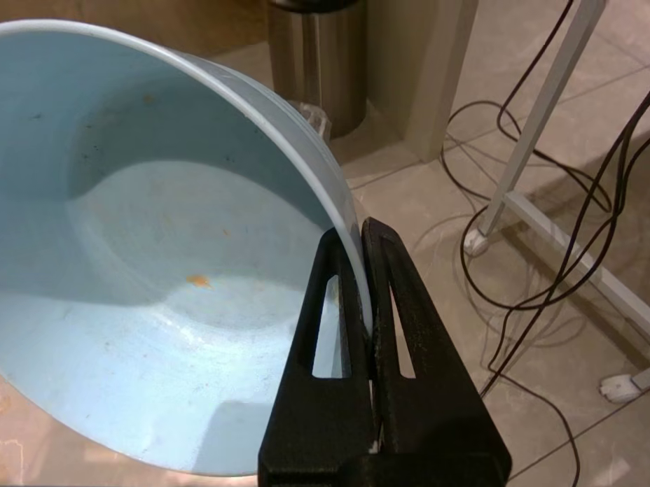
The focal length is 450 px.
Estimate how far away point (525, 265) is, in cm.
85.2
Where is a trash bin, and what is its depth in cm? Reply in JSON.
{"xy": [316, 26], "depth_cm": 83.3}
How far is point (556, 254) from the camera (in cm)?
86.3
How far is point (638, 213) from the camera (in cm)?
93.0
